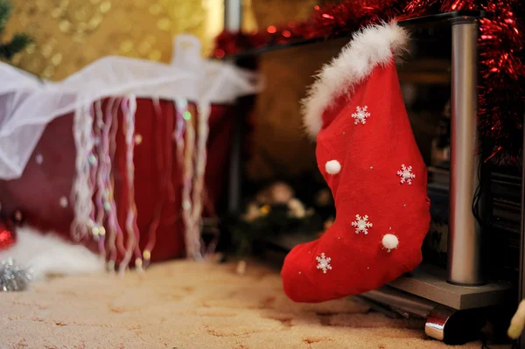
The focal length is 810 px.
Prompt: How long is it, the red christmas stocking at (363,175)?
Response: 390 millimetres.

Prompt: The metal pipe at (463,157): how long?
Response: 379 millimetres.

